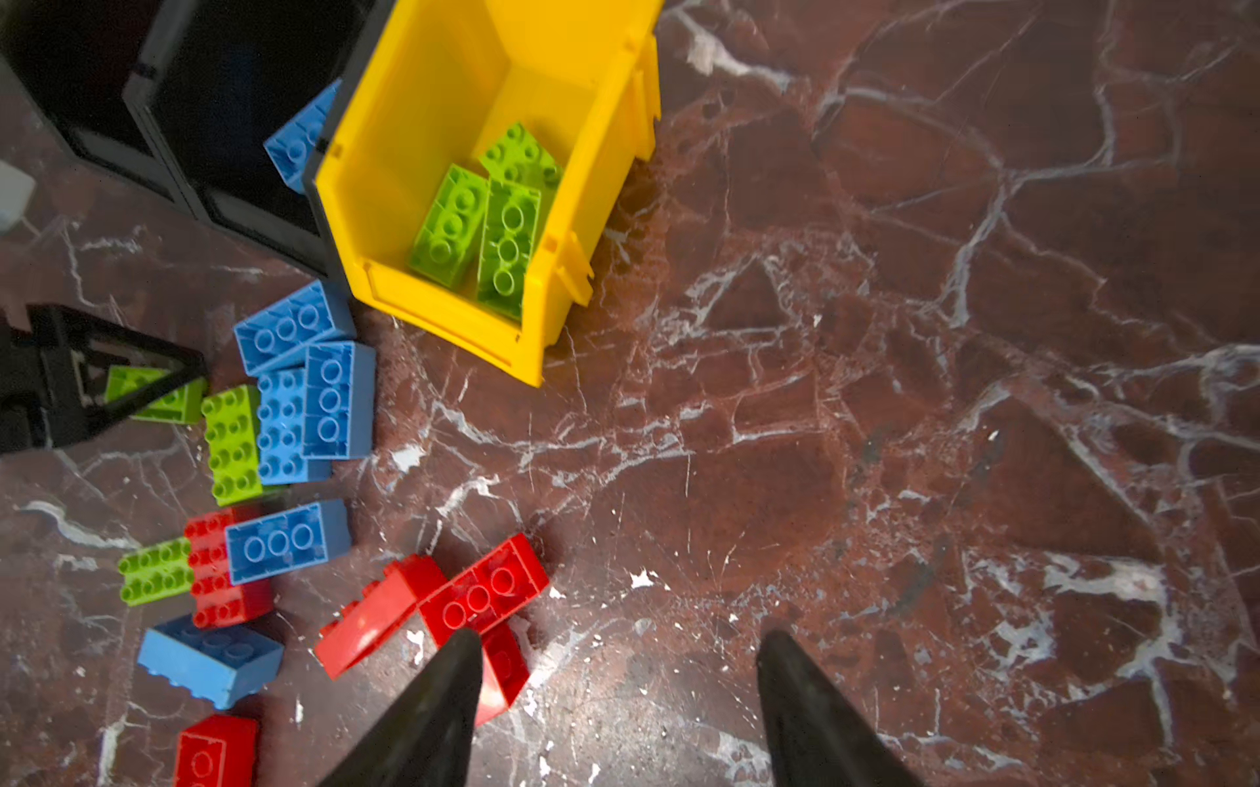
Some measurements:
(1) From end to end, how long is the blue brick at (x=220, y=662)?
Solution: Approx. 7.1 centimeters.
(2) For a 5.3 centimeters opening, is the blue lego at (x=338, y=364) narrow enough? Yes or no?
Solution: Yes.
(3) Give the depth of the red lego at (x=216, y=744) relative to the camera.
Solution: Approx. 25.7 centimeters.
